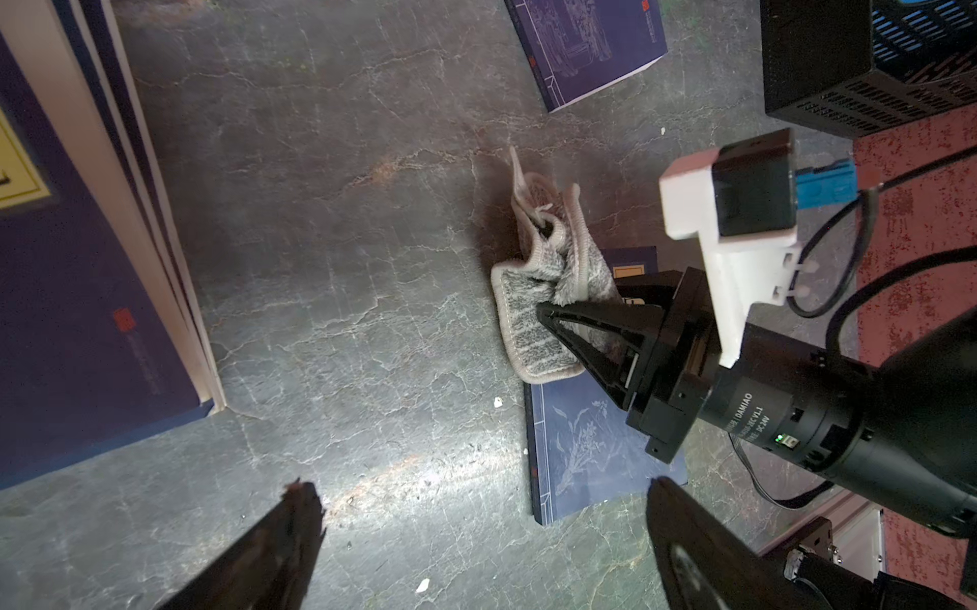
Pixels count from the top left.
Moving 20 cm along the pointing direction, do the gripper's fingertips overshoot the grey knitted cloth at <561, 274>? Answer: Yes.
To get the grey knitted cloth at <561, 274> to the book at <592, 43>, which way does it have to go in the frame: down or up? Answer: Up.
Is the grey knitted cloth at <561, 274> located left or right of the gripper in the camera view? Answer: Right.
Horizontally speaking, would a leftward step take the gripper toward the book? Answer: No.
